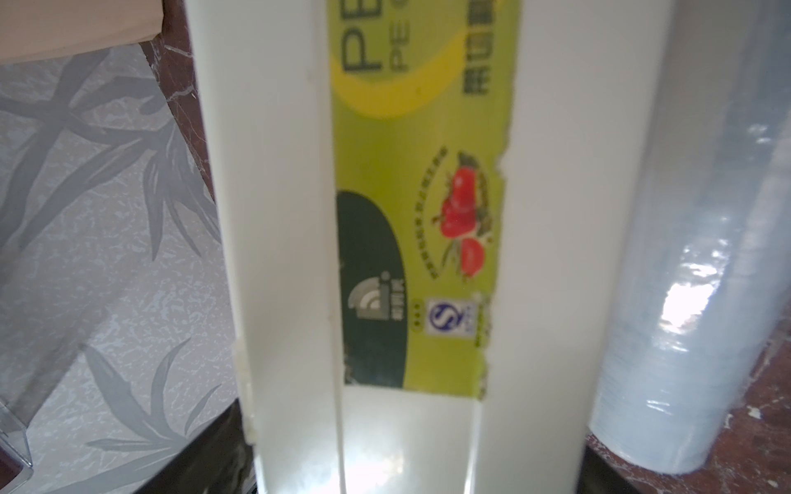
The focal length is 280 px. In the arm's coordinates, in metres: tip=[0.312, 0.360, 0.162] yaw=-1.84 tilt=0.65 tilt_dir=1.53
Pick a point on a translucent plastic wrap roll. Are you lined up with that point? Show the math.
Translucent plastic wrap roll: pixel (707, 270)
Where the gripper would land if lowered vertically: (500, 255)
Error right in the image ≈ 0.074 m
Error up in the image ≈ 0.029 m, ignoring height (the point only appears below the landing spot because of the viewpoint)
Image right, in the arm's axes = (cos(yaw), sin(yaw)) = (cos(-1.84), sin(-1.84)) = (-0.266, -0.964)
Image up, in the arm's axes = (-sin(yaw), cos(yaw)) = (0.964, -0.266)
Move = error right * image right + error up * image up = 0.074 * (-0.266, -0.964) + 0.029 * (0.964, -0.266) = (0.008, -0.079) m
New position = tip + move = (0.312, 0.360) + (0.008, -0.079) = (0.320, 0.281) m
Distance to move = sqrt(0.008^2 + (-0.079)^2) = 0.079 m
Lined up (within 0.02 m)? 0.079 >= 0.02, so no
